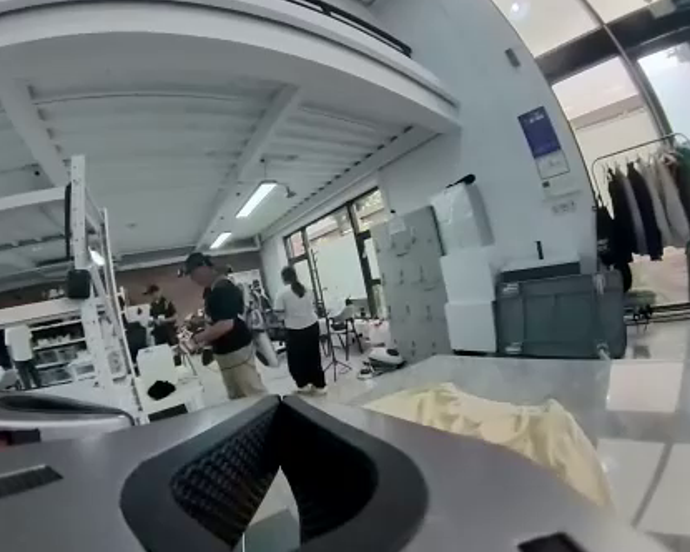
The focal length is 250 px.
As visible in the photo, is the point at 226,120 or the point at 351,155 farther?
the point at 351,155

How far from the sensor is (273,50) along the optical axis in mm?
1090

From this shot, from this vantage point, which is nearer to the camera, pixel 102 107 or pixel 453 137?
pixel 102 107

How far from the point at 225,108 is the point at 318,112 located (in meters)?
0.89

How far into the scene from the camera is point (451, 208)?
8.509 ft

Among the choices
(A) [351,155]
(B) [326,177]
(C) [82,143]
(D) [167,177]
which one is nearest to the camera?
(C) [82,143]

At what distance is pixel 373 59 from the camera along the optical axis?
1688 millimetres

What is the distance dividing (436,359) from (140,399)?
1.47 meters

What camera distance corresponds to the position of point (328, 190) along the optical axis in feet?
13.84

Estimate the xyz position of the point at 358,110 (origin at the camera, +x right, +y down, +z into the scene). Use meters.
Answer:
(0.200, -1.669, 2.319)

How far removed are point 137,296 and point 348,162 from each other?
482.5 cm

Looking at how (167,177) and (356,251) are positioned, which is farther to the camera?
(356,251)

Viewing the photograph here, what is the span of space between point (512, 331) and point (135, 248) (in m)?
5.97

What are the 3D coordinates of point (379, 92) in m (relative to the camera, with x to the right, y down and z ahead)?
(0.336, -1.431, 1.756)

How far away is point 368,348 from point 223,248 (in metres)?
3.22

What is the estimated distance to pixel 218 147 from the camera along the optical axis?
2187mm

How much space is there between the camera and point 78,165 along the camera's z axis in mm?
547

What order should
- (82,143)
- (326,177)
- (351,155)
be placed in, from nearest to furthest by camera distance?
(82,143), (351,155), (326,177)

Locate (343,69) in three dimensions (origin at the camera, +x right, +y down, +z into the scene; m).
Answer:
(0.057, -1.390, 1.432)

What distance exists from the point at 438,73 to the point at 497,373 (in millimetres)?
3400

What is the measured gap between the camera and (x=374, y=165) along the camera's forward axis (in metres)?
3.48

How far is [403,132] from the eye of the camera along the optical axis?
301.3 centimetres

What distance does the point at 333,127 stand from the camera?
2.51 m
